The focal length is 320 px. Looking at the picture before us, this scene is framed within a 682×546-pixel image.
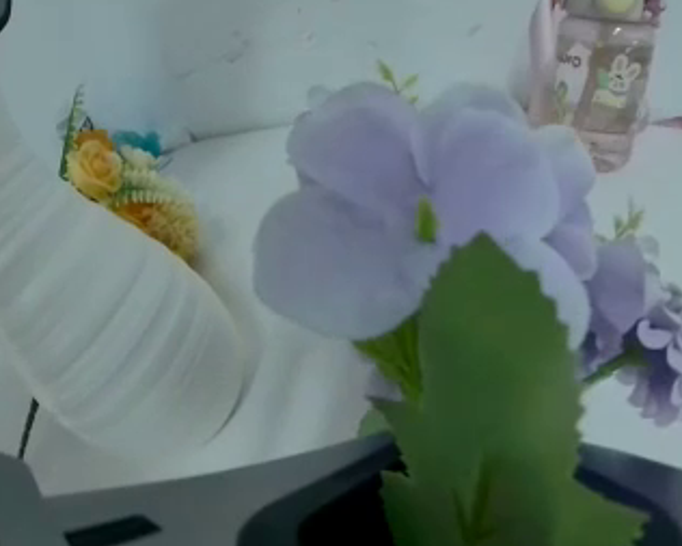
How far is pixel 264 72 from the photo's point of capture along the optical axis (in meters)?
0.475

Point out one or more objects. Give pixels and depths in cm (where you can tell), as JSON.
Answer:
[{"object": "yellow flowers", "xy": [126, 186]}, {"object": "purple flowers", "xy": [426, 195], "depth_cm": 7.8}, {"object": "white vase", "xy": [63, 294]}]

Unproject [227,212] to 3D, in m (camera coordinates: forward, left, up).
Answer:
(0.377, 0.126, 0.065)

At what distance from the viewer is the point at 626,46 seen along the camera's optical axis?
0.139 metres

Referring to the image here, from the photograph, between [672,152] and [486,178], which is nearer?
[486,178]

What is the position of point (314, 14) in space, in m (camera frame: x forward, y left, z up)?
(0.378, 0.059, 0.328)

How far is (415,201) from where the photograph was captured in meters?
0.079

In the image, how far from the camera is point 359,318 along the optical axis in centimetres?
7.9

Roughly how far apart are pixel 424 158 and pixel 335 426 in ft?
0.492

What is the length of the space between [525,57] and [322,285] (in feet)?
1.263

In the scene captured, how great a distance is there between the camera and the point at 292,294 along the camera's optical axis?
0.276ft

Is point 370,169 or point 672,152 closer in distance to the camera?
point 370,169

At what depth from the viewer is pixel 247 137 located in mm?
547

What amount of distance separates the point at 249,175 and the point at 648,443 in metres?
0.465

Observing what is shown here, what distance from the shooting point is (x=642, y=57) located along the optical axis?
0.139m

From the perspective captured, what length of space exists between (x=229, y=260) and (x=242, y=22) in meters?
0.364

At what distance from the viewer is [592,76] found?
0.549ft

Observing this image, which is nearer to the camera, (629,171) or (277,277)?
(277,277)
